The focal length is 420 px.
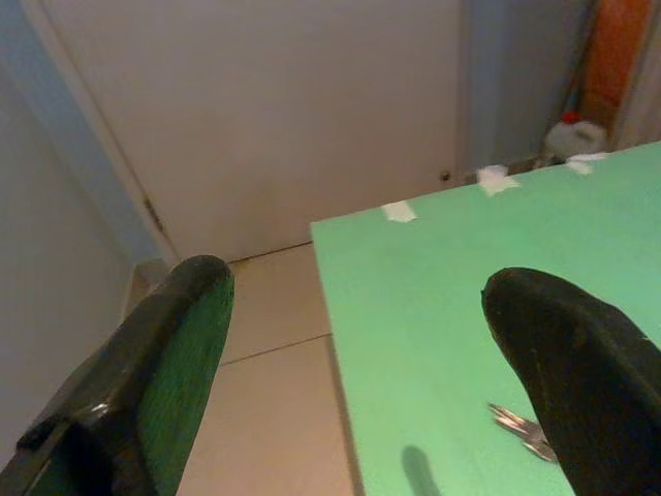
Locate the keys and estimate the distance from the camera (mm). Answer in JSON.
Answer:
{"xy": [522, 426], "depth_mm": 301}

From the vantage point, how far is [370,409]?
334 millimetres

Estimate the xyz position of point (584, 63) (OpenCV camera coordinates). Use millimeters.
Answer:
(611, -455, 1019)

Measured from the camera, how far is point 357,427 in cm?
32.5

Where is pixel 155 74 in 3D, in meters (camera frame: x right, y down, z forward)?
(-0.374, -0.364, 0.868)

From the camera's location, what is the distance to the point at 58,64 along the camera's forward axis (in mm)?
829

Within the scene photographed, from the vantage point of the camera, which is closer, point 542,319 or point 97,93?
point 542,319

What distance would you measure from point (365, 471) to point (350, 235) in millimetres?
284

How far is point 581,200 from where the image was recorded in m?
0.492

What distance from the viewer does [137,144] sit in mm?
938

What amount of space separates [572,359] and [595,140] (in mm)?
1117

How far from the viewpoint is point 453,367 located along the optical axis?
349 millimetres

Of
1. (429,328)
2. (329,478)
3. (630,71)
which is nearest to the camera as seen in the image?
(429,328)

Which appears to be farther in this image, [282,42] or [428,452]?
[282,42]

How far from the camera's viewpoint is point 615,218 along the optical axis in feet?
1.504

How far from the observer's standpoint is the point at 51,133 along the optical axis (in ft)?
2.946

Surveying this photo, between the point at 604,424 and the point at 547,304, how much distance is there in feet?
0.071

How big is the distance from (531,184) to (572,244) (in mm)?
124
